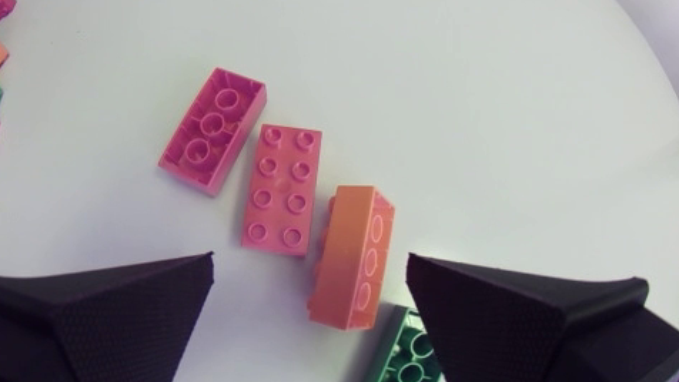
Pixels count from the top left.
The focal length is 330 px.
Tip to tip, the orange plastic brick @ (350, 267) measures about 5.9 centimeters.
